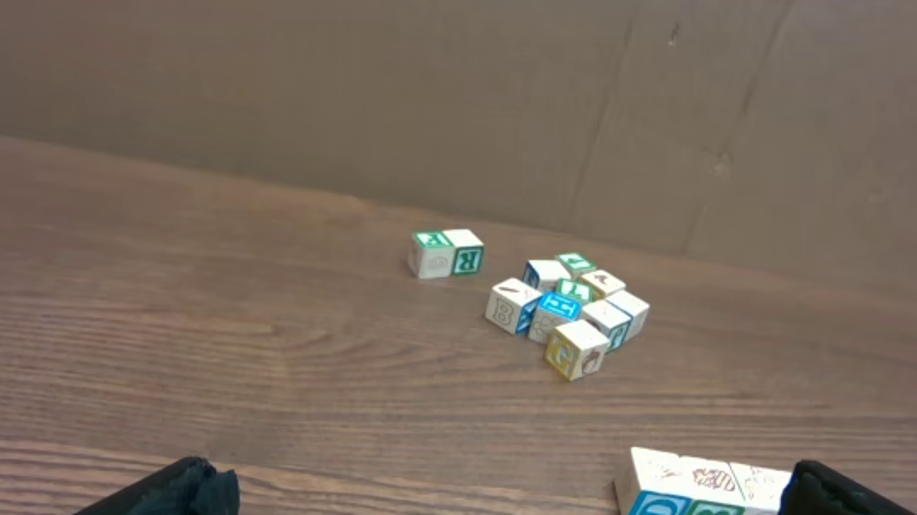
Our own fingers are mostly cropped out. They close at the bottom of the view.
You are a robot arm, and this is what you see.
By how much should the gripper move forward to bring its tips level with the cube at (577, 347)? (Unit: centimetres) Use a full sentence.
Along the gripper's pointing direction, the cube at (577, 347) lies ahead of the fingertips by 26.5 centimeters.

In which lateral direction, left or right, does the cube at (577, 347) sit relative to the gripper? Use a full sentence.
With the gripper as reference, the cube at (577, 347) sits to the right.

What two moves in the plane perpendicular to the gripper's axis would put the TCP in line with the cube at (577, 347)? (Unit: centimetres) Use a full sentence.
To line the gripper up with the cube at (577, 347) in its own frame, it should move 6.2 centimeters to the right and 13.3 centimeters down.

